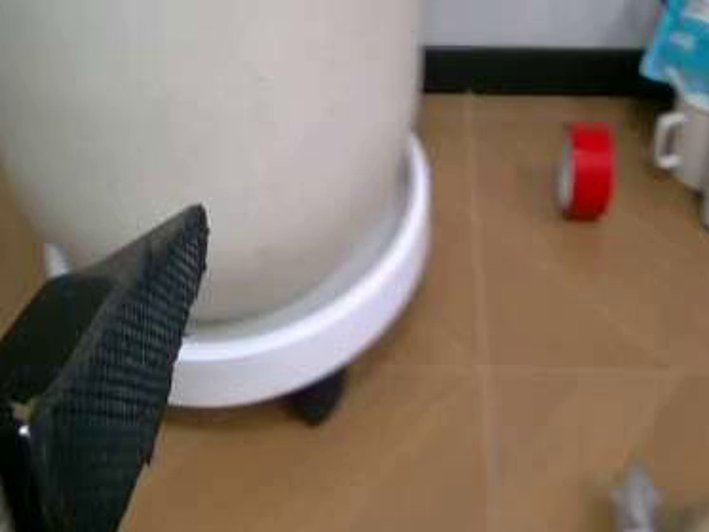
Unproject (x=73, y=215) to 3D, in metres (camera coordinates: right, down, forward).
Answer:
(-0.209, -0.029, 0.475)

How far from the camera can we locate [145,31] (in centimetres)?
38.6

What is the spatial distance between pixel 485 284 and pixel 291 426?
0.25m

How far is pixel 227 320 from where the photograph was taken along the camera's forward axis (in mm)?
542

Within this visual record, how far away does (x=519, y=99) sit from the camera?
0.94 m

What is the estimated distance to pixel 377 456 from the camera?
0.59 m

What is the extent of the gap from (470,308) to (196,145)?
368 millimetres

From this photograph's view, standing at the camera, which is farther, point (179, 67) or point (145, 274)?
point (179, 67)

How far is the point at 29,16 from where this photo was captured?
1.285 ft

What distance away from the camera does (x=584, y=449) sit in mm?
573

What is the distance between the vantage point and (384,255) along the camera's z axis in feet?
1.93

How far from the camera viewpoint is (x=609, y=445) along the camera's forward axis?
57.2 cm

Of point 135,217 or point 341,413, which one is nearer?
point 135,217

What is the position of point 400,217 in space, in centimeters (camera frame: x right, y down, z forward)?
(4.8, -3.8, 62.0)

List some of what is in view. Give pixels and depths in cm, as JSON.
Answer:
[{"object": "red tape roll", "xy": [584, 170], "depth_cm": 70.6}]

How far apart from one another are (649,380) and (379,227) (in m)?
0.30

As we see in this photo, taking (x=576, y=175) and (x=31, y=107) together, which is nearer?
(x=31, y=107)

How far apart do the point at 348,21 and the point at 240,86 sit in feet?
0.28
